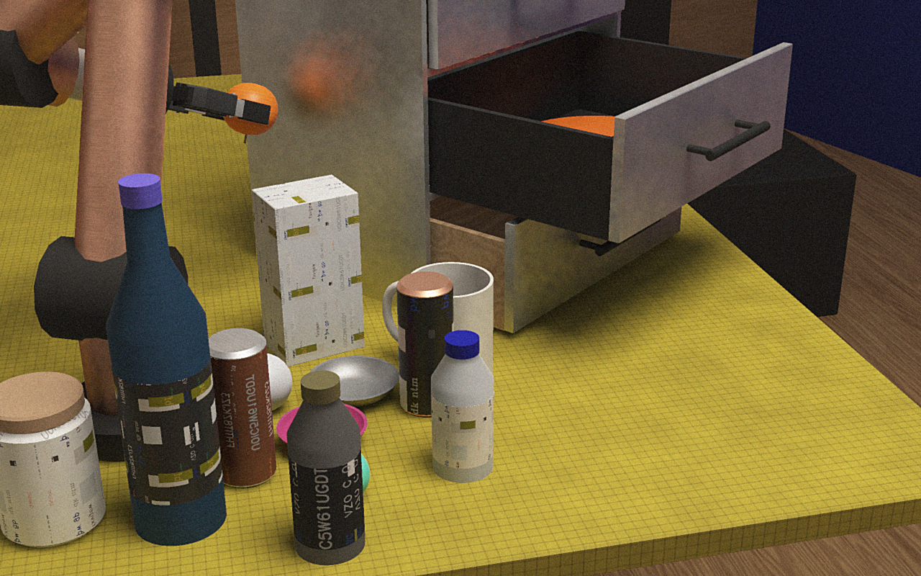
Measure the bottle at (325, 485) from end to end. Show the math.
Actual span ≈ 15.8 cm
Edge pixels: (320, 371), (330, 564)
Span in pixels = √((330 - 320)² + (564 - 371)²) = 193 px
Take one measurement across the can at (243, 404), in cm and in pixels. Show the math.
Actual span ≈ 14.0 cm
Edge pixels: (236, 328), (252, 487)
Span in pixels = √((252 - 236)² + (487 - 328)²) = 160 px
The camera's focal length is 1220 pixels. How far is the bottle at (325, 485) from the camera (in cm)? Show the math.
Depth = focal length · actual span / span in pixels = 1220 · 15.8 / 193 = 99.9 cm
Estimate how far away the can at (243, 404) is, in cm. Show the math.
Depth = focal length · actual span / span in pixels = 1220 · 14.0 / 160 = 106.8 cm
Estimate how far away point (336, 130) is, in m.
1.359
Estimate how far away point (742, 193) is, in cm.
300.7
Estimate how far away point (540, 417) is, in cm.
116.9
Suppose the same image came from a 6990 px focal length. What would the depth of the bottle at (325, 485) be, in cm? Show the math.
Depth = focal length · actual span / span in pixels = 6990 · 15.8 / 193 = 572.2 cm
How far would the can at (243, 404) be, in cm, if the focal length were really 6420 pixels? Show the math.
Depth = focal length · actual span / span in pixels = 6420 · 14.0 / 160 = 561.8 cm
